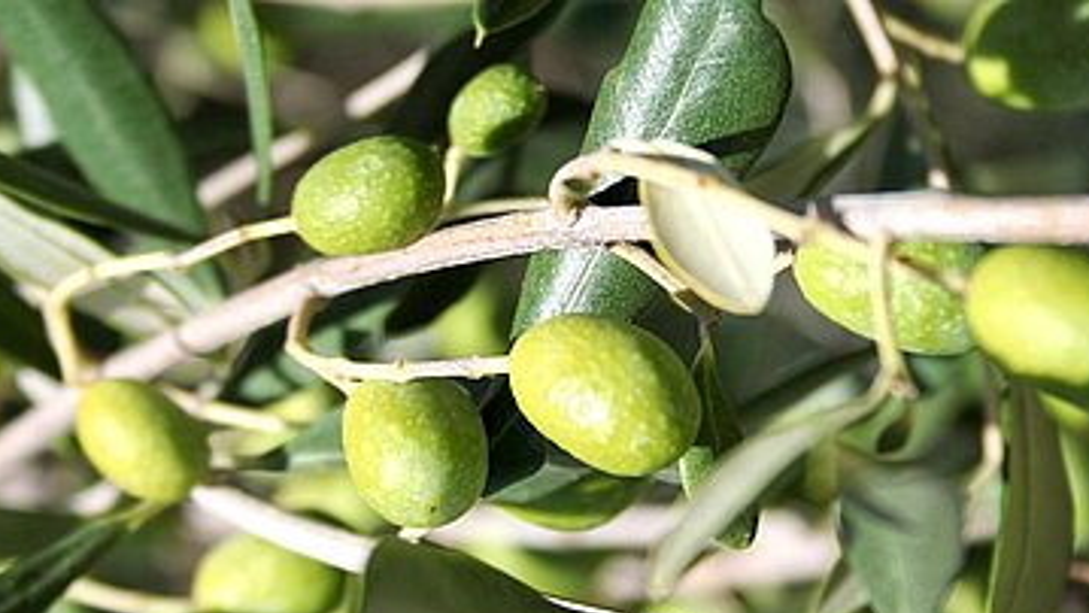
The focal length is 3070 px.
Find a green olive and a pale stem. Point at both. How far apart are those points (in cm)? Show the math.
Green olive: pixel (1078, 329), depth ≈ 24.3 cm
Pale stem: pixel (377, 368), depth ≈ 28.4 cm
Difference in the image plane ≈ 5.7 cm
Depth difference = 28.4 - 24.3 = 4.1 cm
Straight-line distance = √(difference in the image plane² + depth difference²) = √(5.7² + 4.1²) = 7.0 cm
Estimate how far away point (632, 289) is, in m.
0.296
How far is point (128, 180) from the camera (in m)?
0.356
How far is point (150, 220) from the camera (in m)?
0.353
